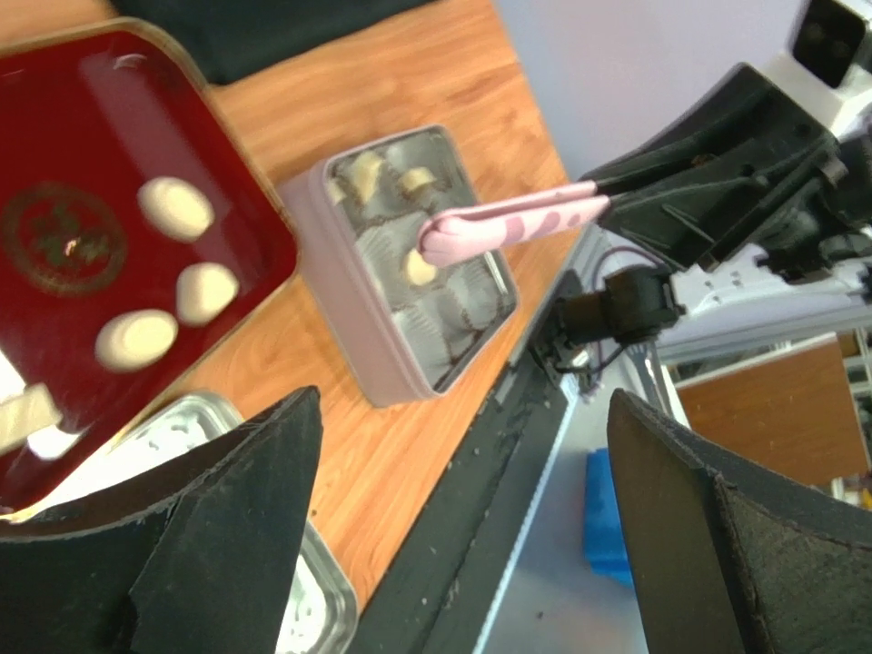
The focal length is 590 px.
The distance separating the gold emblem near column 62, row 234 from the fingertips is 0.248 m.
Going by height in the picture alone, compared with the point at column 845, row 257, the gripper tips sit lower.
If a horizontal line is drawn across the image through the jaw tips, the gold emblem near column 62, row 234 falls above it.
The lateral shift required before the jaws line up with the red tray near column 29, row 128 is 0.213 m left.
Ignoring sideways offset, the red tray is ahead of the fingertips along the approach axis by 0.174 m.
